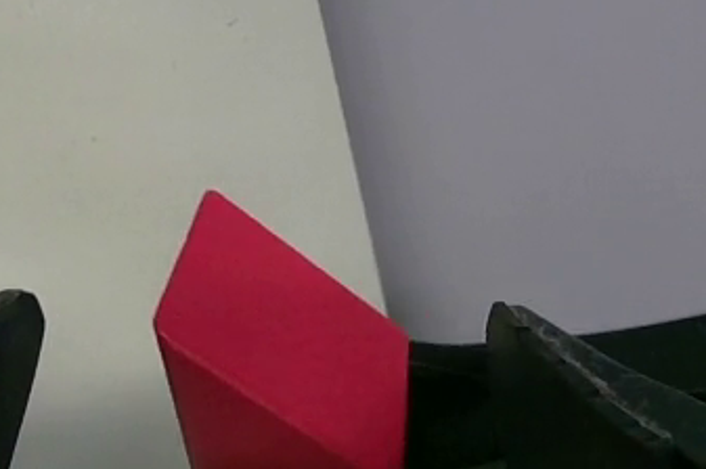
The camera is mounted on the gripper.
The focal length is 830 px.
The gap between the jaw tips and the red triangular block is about 4.0 cm.
